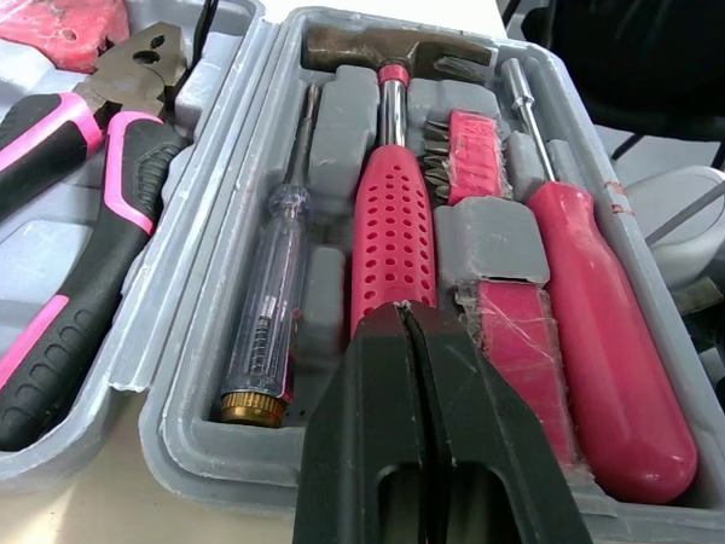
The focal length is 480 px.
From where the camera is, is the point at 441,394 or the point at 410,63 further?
the point at 410,63

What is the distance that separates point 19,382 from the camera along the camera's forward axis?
0.087m

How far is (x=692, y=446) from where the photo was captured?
92mm

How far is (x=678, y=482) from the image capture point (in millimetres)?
87

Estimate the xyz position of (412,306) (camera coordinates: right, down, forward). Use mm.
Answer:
(10, 7, 95)

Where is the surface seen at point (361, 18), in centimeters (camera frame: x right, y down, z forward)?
(0.0, -10.1, 18.8)

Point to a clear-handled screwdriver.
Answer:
(267,301)

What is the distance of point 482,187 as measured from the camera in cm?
14.1

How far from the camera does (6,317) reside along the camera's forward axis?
0.101 m

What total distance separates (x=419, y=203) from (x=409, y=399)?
78 mm

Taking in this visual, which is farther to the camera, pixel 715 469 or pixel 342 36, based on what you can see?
pixel 342 36

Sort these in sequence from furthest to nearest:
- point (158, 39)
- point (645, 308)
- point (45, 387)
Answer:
1. point (158, 39)
2. point (645, 308)
3. point (45, 387)

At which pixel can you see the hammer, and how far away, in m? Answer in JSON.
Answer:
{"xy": [389, 223], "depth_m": 0.125}

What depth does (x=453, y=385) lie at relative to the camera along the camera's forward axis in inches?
2.57

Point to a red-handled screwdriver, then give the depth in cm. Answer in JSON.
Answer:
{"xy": [598, 343], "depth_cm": 10.5}

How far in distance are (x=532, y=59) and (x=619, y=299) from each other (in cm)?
12.8

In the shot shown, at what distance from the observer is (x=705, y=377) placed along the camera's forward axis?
10.3 centimetres

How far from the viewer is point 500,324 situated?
0.359 feet

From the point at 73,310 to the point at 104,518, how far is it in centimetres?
4.2
